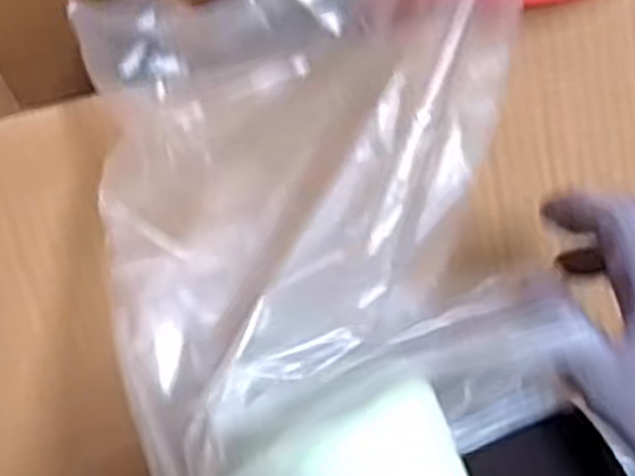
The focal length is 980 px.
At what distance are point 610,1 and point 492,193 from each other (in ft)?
0.377

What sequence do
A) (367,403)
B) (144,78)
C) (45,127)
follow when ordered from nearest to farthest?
(367,403) < (144,78) < (45,127)

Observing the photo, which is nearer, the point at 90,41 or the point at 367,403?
the point at 367,403

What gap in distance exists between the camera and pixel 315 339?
359mm

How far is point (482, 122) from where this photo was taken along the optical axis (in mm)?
382

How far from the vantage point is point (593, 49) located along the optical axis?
1.613 ft

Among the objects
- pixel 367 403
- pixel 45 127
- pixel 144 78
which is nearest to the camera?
pixel 367 403

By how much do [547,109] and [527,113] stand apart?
11mm

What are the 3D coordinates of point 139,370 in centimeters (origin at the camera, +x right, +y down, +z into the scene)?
(-7.1, 5.3, 40.1)

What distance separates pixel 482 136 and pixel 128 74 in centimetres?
14.6

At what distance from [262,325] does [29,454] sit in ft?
0.762

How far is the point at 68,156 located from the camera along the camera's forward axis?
47.4 cm

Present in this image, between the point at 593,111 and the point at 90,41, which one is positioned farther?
the point at 593,111

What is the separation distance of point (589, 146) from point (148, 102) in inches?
9.32

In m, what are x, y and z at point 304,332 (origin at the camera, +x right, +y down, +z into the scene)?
(-0.004, 0.034, 0.360)

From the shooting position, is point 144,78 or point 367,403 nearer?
point 367,403

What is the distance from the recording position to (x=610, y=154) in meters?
0.512

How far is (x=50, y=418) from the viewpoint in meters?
0.526

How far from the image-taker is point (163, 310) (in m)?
0.412

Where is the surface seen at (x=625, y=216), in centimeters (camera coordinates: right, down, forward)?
(13.2, -0.9, 41.4)

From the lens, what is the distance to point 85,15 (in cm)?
43.5

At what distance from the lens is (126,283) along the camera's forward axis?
412 millimetres

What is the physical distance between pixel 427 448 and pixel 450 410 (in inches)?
3.01
